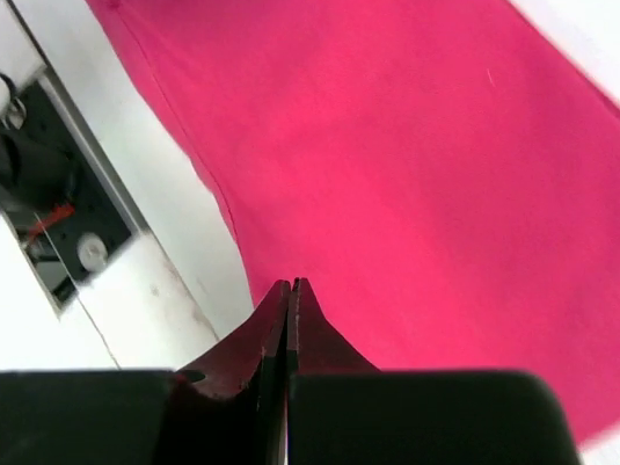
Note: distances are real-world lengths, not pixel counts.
What is the distance between point <56, 364> and point <8, 344>, measured point to point? No need to be exact.

Approximately 6 centimeters.

Please tell me whether point <8, 344> or point <588, 266> is farther from the camera.

Point <8, 344> lies farther out.

What depth does the camera see point <549, 60> at? No need to be exact.

I'd say 28 centimeters.

How do point <56, 364> and point <440, 95> compare, which is closer to the camera?

Point <440, 95> is the nearer one.

What's the range from the camera to point <35, 179>? No need to be exact.

That's 37 centimeters.

Let me know the depth of point <323, 251>. No need to be exact.

33 centimeters or so.

From point <35, 179>, how far is point <440, 95>? No need to be exact.

Around 32 centimeters.

